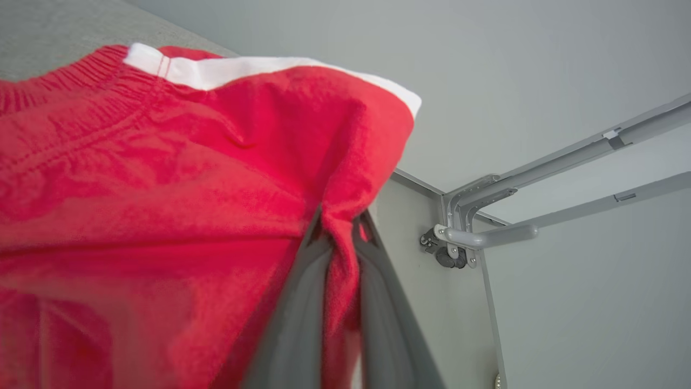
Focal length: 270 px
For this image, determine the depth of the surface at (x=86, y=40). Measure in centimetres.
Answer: 16.9 centimetres.
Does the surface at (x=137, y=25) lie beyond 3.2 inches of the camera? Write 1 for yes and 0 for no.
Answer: 1
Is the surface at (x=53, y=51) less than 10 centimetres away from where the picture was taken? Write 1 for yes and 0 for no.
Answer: 0
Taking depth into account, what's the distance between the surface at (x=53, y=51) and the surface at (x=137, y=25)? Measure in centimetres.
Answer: 6.9 centimetres.
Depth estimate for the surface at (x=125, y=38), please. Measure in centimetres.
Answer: 19.0 centimetres.
